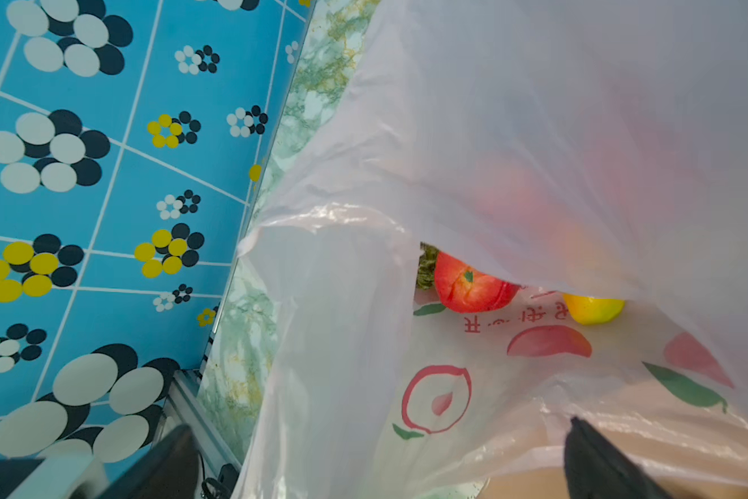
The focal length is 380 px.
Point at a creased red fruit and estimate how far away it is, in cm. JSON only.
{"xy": [471, 291], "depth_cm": 28.2}
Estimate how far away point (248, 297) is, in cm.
56.4
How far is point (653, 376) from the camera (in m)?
0.20
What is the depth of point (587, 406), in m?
0.21
